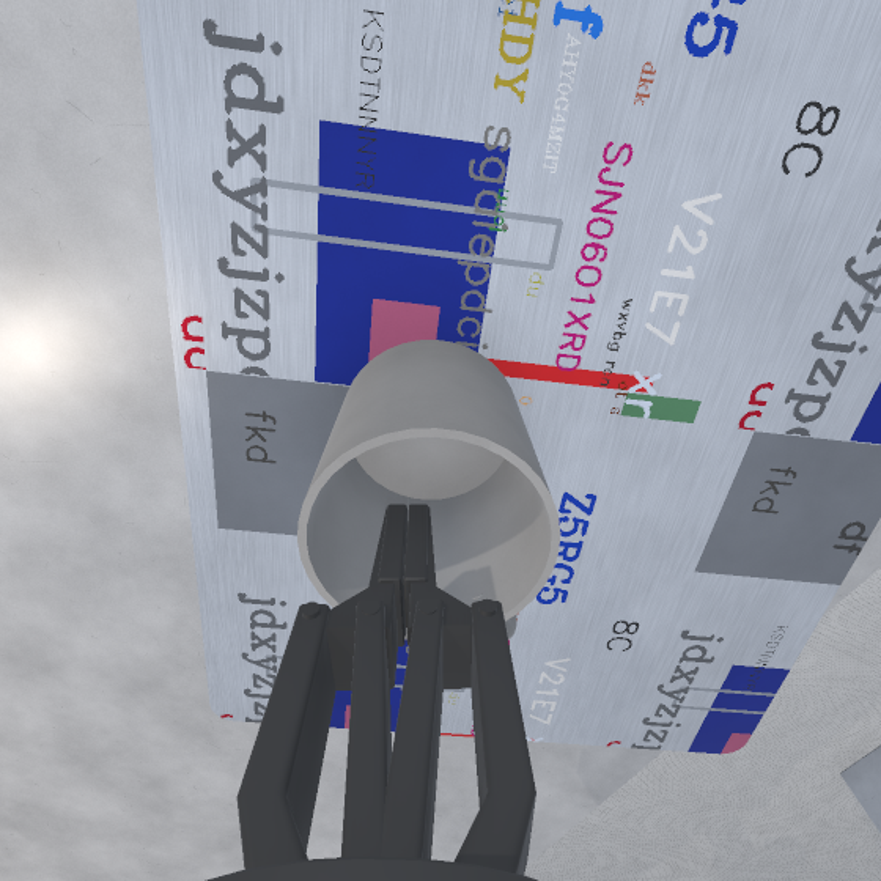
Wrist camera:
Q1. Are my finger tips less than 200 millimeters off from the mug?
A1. Yes

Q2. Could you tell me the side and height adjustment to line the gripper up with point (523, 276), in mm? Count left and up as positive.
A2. [-48, 69]

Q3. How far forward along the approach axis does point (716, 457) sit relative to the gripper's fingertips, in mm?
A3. 92

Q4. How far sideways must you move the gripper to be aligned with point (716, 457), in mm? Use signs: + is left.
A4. -156

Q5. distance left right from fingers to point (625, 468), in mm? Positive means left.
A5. -109

